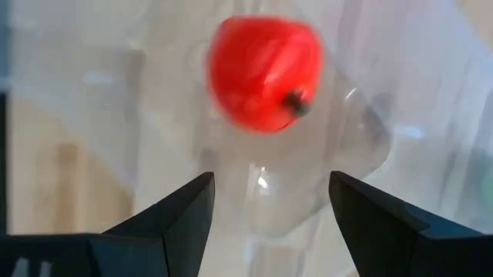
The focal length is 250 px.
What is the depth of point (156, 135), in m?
0.170
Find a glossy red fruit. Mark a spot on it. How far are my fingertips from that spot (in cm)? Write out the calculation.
Where the fingertips would meet: pixel (275, 182), depth ≈ 10.9 cm
Glossy red fruit: pixel (266, 55), depth ≈ 10.0 cm
Ahead = object depth − fingertip depth = 10.0 − 10.9 = -0.9 cm
Right of the fingertips ≈ -0.5 cm
Down from the fingertips ≈ -5.3 cm
Total distance = √(ahead² + right² + down²) = √((-0.9)² + (-0.5)² + (-5.3)²) = 5.4 cm
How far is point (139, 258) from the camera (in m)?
0.048
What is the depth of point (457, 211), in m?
0.166
